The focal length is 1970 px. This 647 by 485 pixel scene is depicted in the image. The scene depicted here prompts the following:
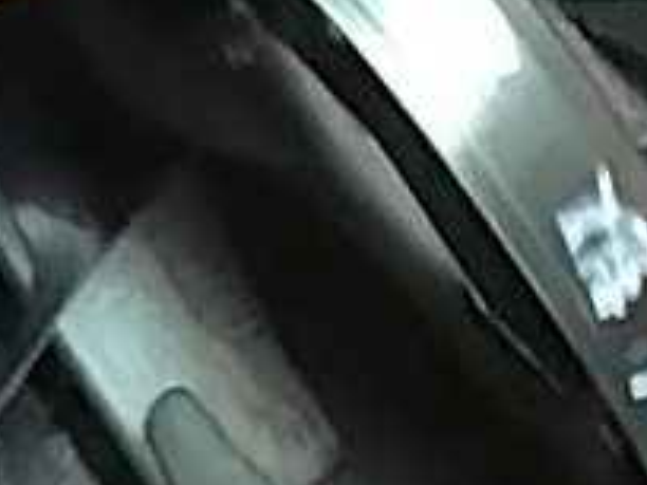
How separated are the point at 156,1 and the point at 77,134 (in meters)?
0.047

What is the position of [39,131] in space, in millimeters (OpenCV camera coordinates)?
(-70, -28, 491)

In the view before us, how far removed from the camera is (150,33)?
0.468 meters

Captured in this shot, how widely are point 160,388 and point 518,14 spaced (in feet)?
0.483

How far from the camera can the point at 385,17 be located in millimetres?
353

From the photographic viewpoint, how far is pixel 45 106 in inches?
19.18

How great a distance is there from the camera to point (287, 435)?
0.458 meters

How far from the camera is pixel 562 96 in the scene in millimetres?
361

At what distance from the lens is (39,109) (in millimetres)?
488

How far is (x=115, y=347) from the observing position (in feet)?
1.541

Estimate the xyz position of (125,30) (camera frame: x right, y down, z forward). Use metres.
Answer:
(-0.047, -0.051, 0.470)

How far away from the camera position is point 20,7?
47.3 cm

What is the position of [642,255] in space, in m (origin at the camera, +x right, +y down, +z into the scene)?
(0.059, 0.002, 0.367)

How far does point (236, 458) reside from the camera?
1.488 feet

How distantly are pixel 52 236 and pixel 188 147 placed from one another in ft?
0.129
